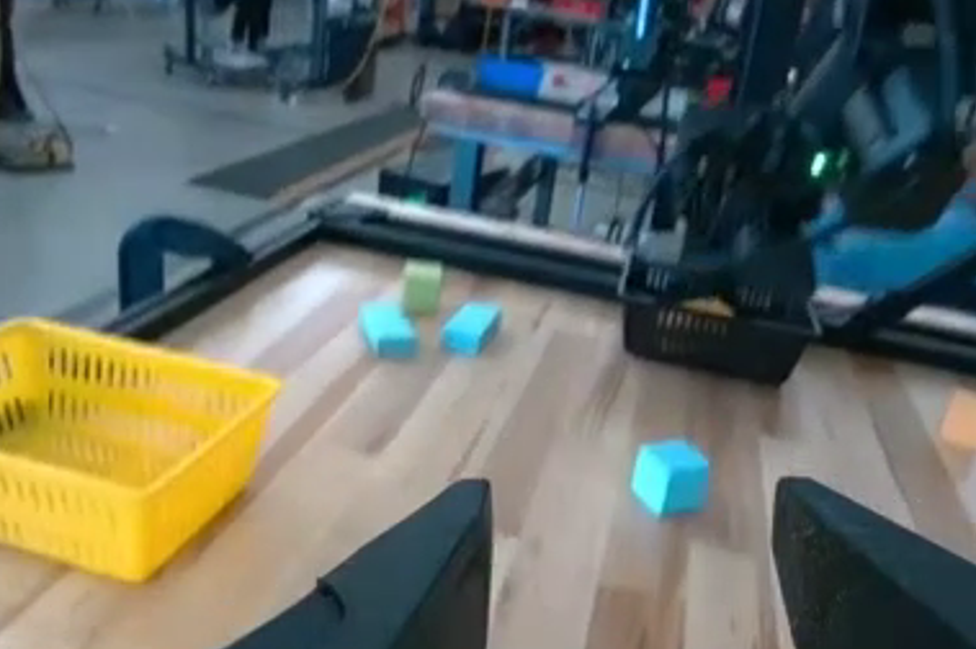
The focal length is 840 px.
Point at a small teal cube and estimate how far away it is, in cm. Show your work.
Position in the image: (670, 470)
Edges: (634, 477), (706, 477)
Size in the image = 706 − 634 = 72 px
Real size ≈ 4.1 cm
Depth = focal length × real size ÷ size in the image = 840 × 4.1 ÷ 72 = 47.8 cm
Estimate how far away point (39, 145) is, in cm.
412.8
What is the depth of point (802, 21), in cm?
65.5
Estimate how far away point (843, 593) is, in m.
0.086
